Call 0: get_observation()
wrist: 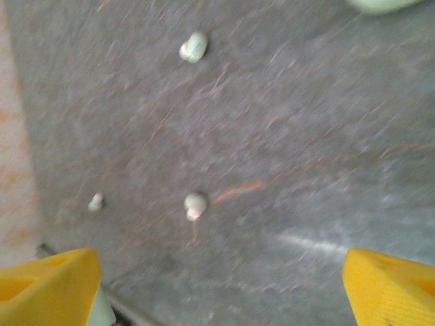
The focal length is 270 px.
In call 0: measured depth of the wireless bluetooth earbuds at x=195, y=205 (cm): 24.1
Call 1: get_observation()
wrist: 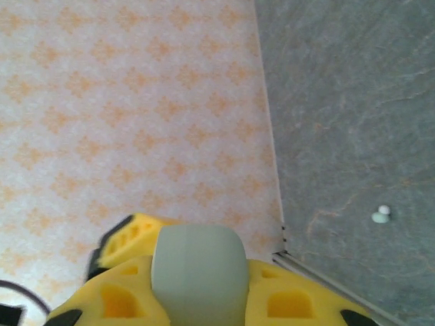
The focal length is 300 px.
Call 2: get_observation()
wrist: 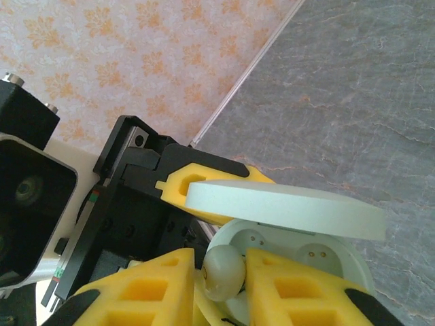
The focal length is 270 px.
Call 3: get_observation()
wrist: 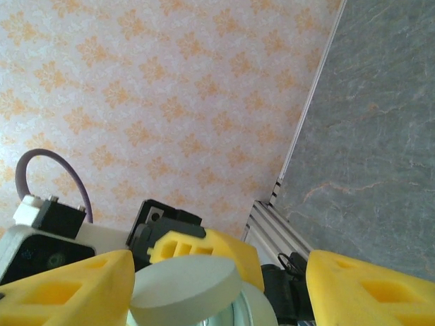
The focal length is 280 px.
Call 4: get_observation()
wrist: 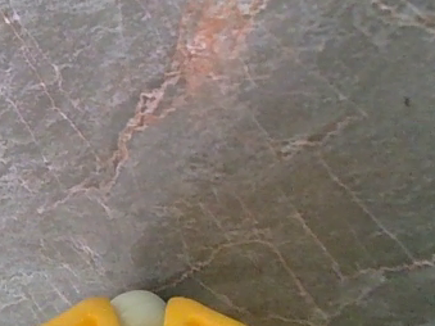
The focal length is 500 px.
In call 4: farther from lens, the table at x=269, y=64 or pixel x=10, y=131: pixel x=10, y=131
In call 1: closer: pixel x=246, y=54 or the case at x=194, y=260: case at x=194, y=260
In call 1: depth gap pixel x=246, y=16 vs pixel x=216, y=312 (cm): 68.1
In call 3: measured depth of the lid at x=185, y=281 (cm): 8.8
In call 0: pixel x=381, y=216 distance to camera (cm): 15.7
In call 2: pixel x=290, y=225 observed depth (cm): 6.3
